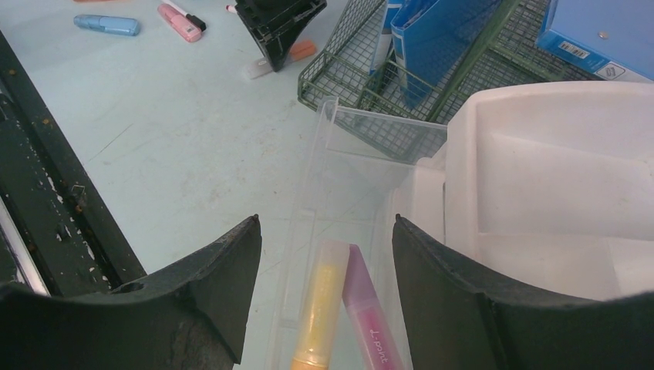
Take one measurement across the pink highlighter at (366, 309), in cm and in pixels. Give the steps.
Physical size ≈ 2.2 cm
Edges: (350, 316), (380, 305)
Size in pixels = √((380 − 350)² + (316 − 305)²) = 32 px
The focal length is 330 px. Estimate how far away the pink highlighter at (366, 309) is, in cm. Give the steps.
Depth = focal length × physical size ÷ size in pixels = 330 × 2.2 ÷ 32 = 22.7 cm
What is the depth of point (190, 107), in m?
0.450
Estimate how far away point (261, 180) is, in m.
0.420
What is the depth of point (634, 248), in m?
0.161
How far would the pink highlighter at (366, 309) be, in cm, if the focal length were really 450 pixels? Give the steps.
Depth = focal length × physical size ÷ size in pixels = 450 × 2.2 ÷ 32 = 30.9 cm
